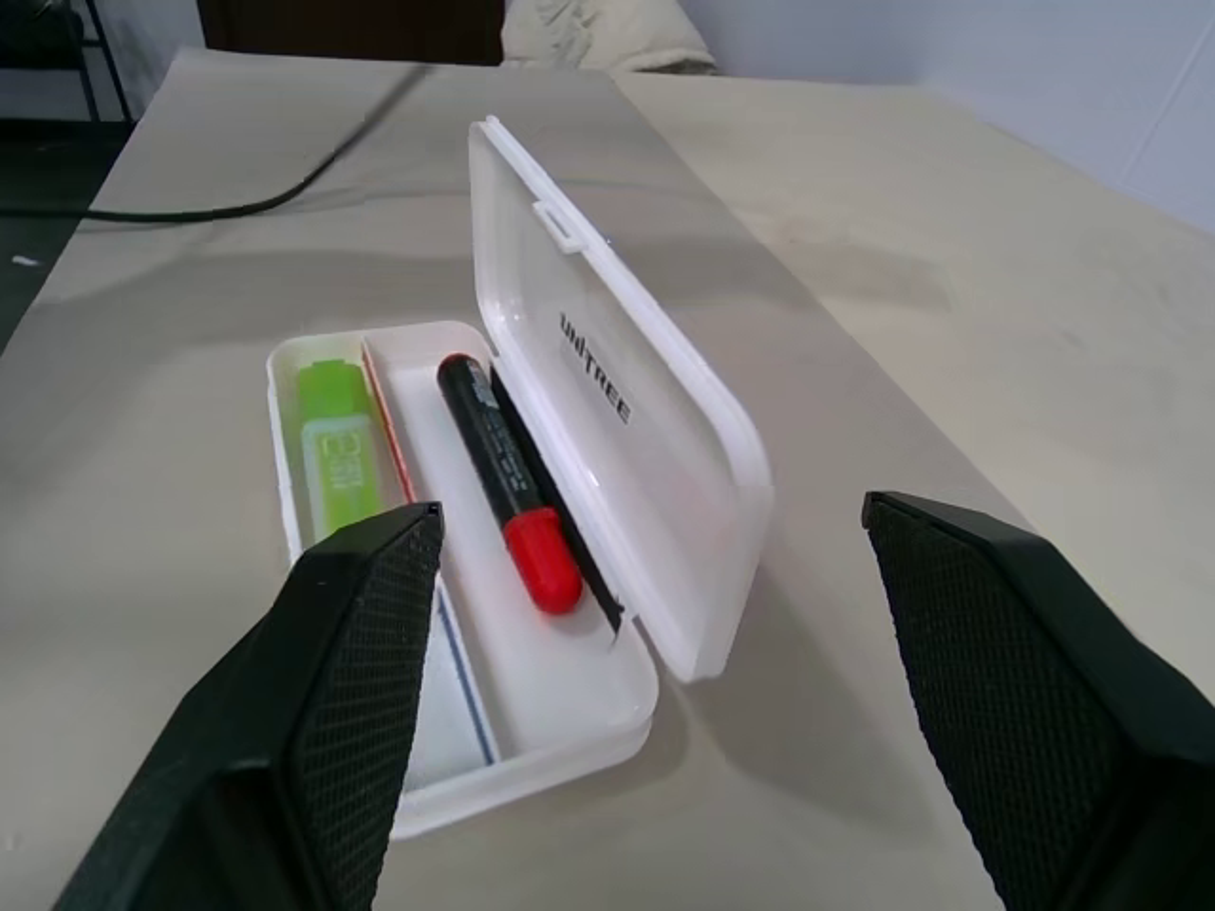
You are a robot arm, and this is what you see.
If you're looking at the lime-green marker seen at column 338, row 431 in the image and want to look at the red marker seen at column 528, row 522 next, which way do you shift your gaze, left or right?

Right.

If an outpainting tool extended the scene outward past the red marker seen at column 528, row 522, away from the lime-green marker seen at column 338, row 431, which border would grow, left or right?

Right.

